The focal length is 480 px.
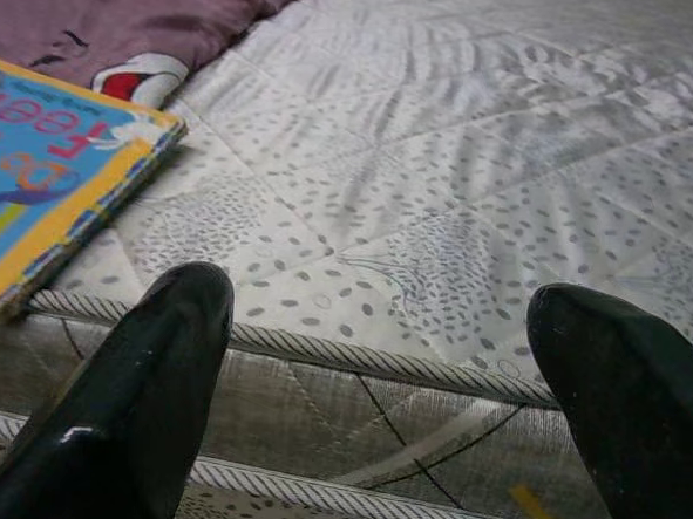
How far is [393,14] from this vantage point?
67.1 centimetres

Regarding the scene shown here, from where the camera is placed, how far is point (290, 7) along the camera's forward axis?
0.659 metres

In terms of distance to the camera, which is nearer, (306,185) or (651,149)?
(306,185)

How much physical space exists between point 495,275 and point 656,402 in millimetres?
212

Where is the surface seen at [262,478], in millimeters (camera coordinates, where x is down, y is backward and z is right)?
(105, -229, -41)

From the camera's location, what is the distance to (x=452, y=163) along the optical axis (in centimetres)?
36.6

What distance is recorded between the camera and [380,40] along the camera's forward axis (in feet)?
1.920

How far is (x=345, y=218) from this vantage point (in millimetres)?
306

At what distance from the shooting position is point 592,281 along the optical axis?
0.271 metres

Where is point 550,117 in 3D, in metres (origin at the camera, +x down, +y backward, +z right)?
(-0.133, -0.443, 0.191)

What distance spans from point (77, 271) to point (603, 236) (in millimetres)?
314

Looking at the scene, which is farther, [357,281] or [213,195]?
[213,195]

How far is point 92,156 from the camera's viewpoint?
30.8 cm

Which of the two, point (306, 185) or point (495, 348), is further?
point (306, 185)

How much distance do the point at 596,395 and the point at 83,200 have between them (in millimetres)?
287

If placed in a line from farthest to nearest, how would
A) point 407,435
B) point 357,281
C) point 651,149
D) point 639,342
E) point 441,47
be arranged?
point 441,47 → point 651,149 → point 357,281 → point 407,435 → point 639,342

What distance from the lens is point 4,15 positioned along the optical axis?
1.617ft

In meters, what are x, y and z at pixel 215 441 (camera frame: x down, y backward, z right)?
(0.088, -0.230, -0.063)

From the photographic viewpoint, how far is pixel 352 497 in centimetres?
22.6

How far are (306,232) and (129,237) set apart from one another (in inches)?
4.06

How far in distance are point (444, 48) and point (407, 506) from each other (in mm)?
521

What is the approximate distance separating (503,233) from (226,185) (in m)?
0.186

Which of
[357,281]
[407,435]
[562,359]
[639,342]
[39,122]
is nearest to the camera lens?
[639,342]
